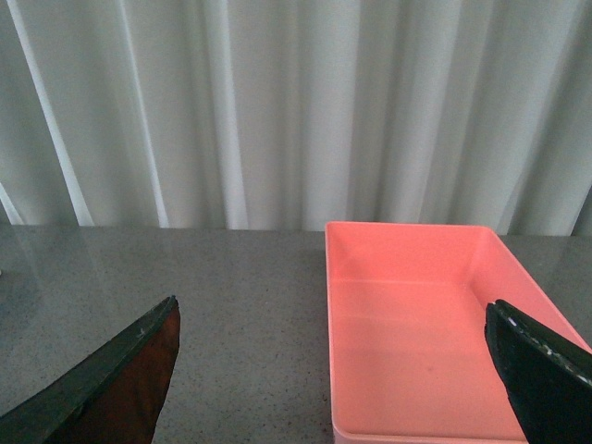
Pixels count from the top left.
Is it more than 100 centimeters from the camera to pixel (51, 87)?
nope
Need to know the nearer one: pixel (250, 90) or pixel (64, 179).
Pixel (250, 90) is closer.
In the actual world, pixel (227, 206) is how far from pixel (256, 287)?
Straight line: 21.8 centimeters.
